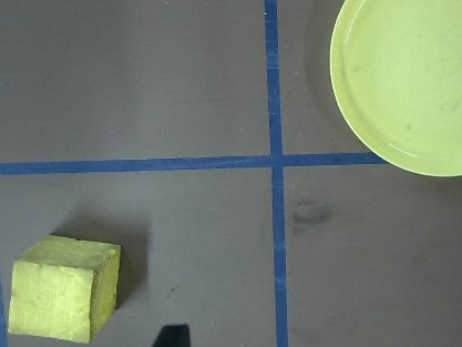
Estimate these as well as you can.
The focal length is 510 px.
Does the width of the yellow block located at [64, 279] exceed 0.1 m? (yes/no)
No
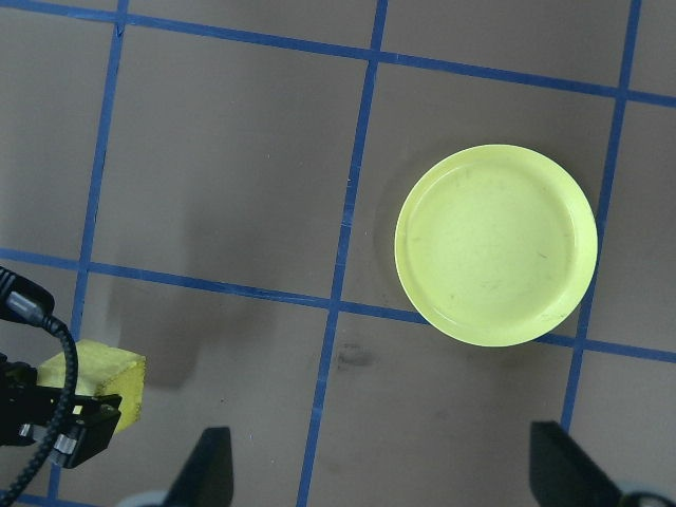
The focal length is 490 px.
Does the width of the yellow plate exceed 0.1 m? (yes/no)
Yes
